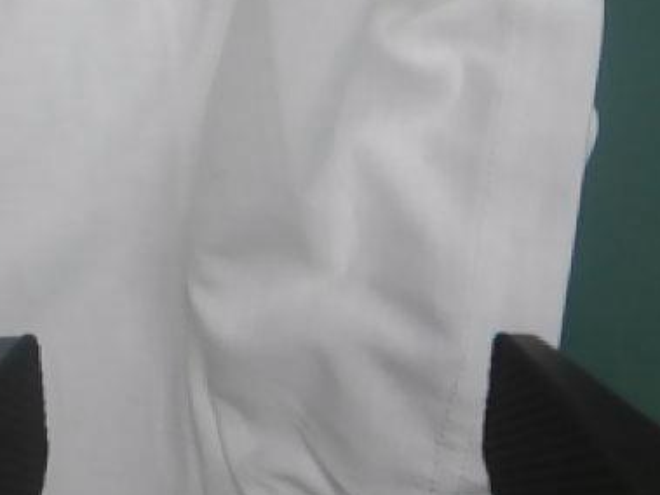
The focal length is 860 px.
### Guess how far point (382, 220) is from the lens. Report lengths in mm.
233 millimeters

### Guess how far the sleeve hem @ (486, 229) is from the lens. Report lengths in mm.
231 millimeters

### Guess how far point (592, 192) is from the lens. Report lengths in mm.
230 millimeters

### Guess how far point (457, 366) is from the lens. Report lengths in mm.
232 millimeters

### Guess how far point (288, 412) is from the lens. Report lengths in mm.
235 millimeters

